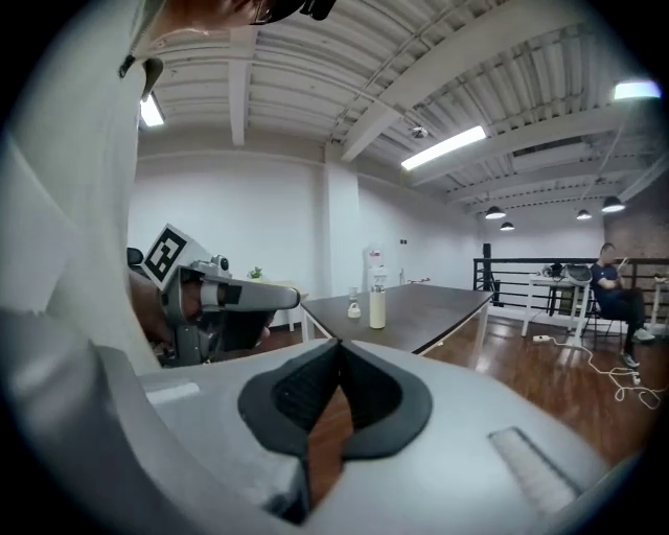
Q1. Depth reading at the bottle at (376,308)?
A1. The camera is 58 centimeters from the bottle at (376,308).

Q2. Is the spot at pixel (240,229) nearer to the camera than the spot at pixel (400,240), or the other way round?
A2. That's the spot at pixel (240,229).

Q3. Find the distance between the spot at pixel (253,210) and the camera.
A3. Roughly 186 centimeters from the viewpoint.

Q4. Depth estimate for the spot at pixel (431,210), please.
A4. It's roughly 356 centimeters from the lens.

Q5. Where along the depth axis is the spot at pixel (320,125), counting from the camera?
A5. Maybe 179 centimeters.

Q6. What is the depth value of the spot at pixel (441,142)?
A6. Close to 134 centimeters.

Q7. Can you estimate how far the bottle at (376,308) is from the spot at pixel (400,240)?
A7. Just about 281 centimeters.

